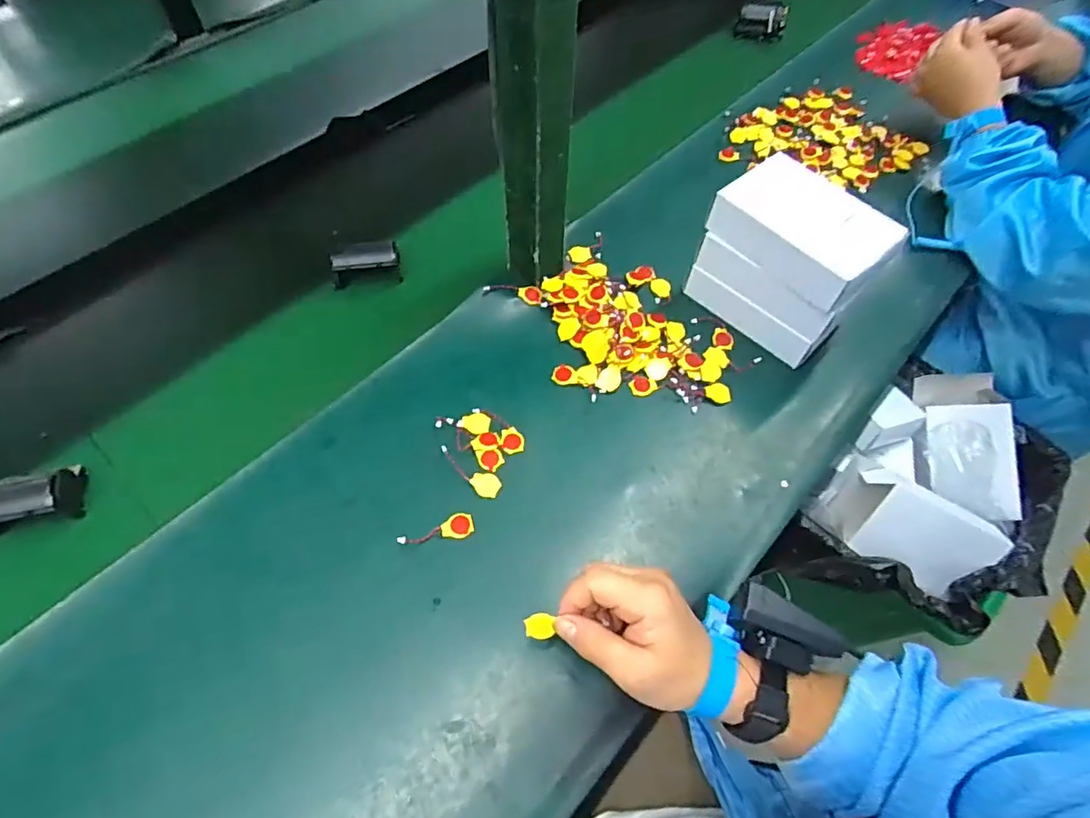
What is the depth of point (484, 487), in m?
0.480
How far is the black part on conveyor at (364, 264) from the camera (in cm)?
59.8
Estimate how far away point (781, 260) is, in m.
0.497
